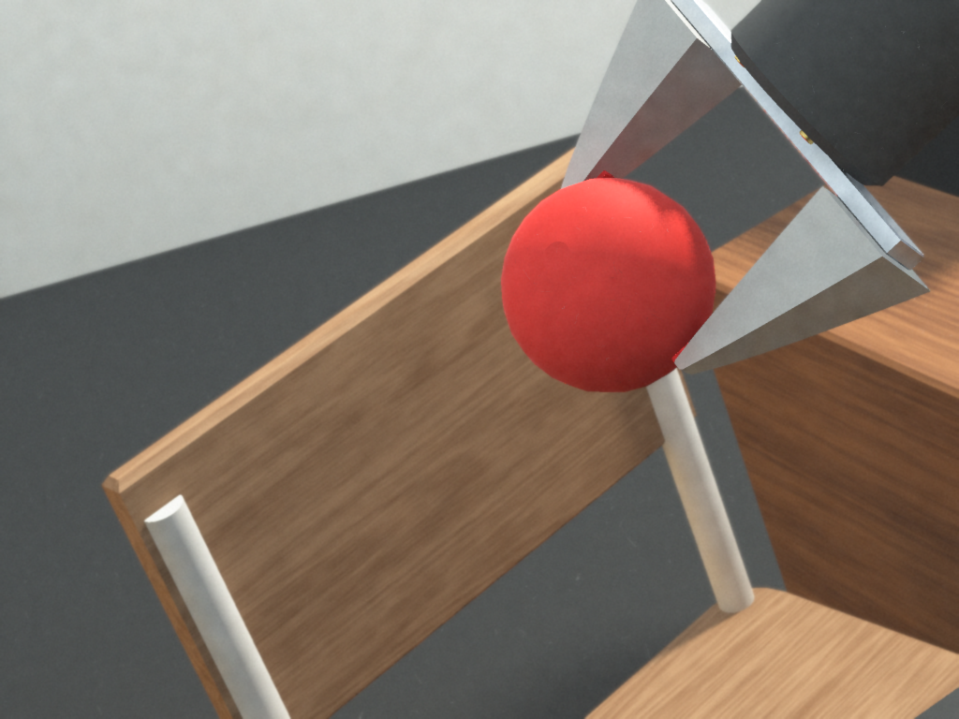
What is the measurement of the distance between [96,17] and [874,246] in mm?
3184

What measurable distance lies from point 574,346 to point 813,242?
7.4cm

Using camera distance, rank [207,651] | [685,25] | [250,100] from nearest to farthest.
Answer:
1. [685,25]
2. [207,651]
3. [250,100]

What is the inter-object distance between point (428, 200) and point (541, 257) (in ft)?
9.96

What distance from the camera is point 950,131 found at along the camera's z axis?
1.79 meters

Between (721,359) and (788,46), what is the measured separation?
0.09 metres

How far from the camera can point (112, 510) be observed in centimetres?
306.8

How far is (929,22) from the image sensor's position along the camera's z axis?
1.877 ft

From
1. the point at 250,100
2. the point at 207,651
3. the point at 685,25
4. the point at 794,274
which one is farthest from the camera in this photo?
the point at 250,100

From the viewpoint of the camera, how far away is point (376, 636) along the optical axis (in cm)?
140.5

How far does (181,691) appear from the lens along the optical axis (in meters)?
2.61

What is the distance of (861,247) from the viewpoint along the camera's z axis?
57.3cm

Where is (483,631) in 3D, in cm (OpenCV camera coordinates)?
(0.5, 32.1, 250.9)

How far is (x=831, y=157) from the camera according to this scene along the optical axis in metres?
0.59

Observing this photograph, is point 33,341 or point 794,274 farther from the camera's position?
point 33,341

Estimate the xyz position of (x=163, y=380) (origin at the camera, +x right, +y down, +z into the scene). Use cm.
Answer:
(-50.2, 3.3, 338.0)

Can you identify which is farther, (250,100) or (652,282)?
(250,100)

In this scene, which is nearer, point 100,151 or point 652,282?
point 652,282

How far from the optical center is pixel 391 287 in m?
1.37

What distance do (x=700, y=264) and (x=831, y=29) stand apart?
7.7cm

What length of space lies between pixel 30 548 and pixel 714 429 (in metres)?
1.02

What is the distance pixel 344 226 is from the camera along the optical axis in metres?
3.66

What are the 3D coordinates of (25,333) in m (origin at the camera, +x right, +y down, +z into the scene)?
(-0.794, -0.045, 3.726)
